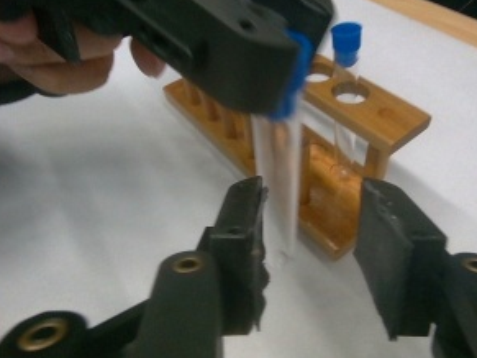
So how long's the blue cap at (345, 32)? Give it in cm. Use a full sentence. Judging from the image, the blue cap at (345, 32) is about 2.3cm long.
What's the camera depth reading for the blue cap at (345, 32)? Give it in cm. Use a full sentence. The distance from the camera to the blue cap at (345, 32) is 18.8cm.
Check whether the width of the blue cap at (345, 32) is under 3cm. Yes.
